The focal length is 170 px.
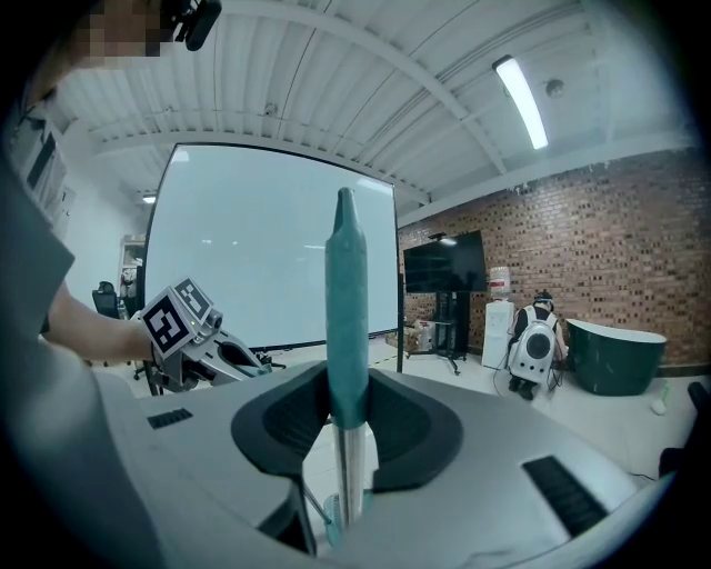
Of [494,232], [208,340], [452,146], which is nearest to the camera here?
[208,340]

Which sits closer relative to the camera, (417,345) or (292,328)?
(292,328)

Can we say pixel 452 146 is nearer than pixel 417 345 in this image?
Yes

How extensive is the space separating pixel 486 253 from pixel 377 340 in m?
2.35

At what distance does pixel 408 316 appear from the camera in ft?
10.63

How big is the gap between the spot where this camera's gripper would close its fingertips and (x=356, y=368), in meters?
0.03

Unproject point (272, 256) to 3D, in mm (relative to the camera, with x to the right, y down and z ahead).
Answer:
(-301, -99, 600)

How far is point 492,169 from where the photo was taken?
5.633ft

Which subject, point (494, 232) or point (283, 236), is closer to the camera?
point (283, 236)

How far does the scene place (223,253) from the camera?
51.2 centimetres

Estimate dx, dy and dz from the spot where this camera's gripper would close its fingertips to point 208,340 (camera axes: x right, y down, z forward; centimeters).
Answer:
(-18.9, 2.7, 7.4)

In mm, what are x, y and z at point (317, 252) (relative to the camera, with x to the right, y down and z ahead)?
(-144, -123, 685)

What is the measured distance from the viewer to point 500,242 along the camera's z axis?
1797 mm

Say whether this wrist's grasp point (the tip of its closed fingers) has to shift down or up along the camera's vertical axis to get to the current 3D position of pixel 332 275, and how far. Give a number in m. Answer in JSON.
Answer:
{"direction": "up", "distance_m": 0.056}

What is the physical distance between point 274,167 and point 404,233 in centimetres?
315.5

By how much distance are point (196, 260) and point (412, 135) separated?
228.9cm

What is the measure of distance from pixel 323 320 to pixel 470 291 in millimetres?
1743

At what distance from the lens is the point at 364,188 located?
2.652ft

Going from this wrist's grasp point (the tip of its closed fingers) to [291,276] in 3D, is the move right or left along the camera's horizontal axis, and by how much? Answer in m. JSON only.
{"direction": "left", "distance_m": 0.228}

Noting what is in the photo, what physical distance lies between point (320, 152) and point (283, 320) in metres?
2.12

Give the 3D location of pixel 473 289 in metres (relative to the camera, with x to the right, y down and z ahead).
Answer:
(1.352, 0.081, 1.615)

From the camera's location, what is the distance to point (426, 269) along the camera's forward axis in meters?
2.17

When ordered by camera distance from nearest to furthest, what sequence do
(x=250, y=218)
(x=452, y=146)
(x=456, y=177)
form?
1. (x=250, y=218)
2. (x=452, y=146)
3. (x=456, y=177)

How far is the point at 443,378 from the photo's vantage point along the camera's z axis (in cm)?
157.4

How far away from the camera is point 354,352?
0.08 metres

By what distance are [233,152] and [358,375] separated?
880 mm

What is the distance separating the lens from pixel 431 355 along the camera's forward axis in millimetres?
2251
